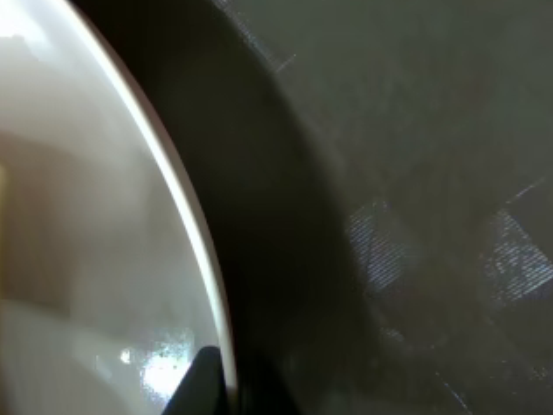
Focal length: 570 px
Question: How far off is the point at (408, 2) from whoever took this picture?
1. 8.4 cm
2. 37.0 cm
3. 77.8 cm
4. 17.6 cm
Answer: 1.

Question: How far off is the point at (189, 307) from whoever took this picture?
1. 5.7 cm
2. 18.8 cm
3. 10.4 cm
4. 34.1 cm
Answer: 3.

Question: How far off is the point at (427, 253) from whoever took this picture?
1. 9.4 cm
2. 5.3 cm
Answer: 1.

Question: How far off is the point at (336, 316) from whoever took this picture?
1. 6.1 cm
2. 3.7 cm
3. 10.0 cm
Answer: 3.

Question: How far off is the point at (123, 272) from whoever took this picture?
1. 16.7 cm
2. 4.4 cm
3. 6.8 cm
4. 10.7 cm
Answer: 4.

Question: How far off is the point at (389, 326) from whoever took this picture?
1. 2.2 cm
2. 20.7 cm
3. 4.7 cm
4. 9.9 cm
Answer: 4.

Question: Can you tell how far the point at (203, 212) is from the camera?
1. 5.8 cm
2. 10.1 cm
3. 1.9 cm
4. 3.3 cm
Answer: 2.

